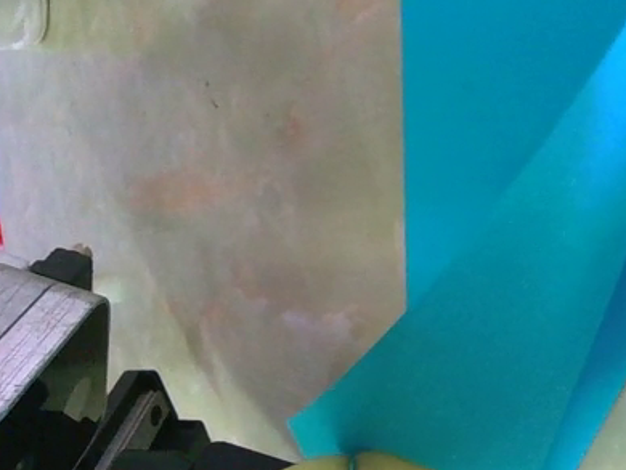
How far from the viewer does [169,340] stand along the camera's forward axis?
0.28m

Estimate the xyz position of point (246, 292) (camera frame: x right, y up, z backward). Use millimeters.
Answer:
(-23, -20, -215)

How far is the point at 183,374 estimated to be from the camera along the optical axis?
27.4cm

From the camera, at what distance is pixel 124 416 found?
17.9cm

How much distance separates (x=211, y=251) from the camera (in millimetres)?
234

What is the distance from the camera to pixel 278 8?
177mm

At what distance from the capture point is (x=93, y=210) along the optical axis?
35.4 cm

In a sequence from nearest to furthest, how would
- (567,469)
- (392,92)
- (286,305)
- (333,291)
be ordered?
1. (567,469)
2. (392,92)
3. (333,291)
4. (286,305)

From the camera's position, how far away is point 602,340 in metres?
0.10

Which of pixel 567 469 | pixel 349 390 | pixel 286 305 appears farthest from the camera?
pixel 286 305

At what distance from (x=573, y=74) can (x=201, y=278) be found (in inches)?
6.76

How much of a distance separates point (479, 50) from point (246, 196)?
10.5cm

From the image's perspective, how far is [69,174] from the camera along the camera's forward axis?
0.39 m

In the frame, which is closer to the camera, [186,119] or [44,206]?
[186,119]

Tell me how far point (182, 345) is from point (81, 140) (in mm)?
154

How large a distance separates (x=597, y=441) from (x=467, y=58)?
7.6cm

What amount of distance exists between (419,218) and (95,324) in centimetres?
7.1

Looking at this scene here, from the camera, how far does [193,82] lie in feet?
0.75

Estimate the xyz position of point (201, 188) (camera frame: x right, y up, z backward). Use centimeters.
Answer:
(-4.1, 1.7, -23.5)

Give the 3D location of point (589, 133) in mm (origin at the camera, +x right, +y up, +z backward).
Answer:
(43, 16, -96)

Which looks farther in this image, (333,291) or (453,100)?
(333,291)

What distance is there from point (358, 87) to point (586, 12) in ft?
0.20
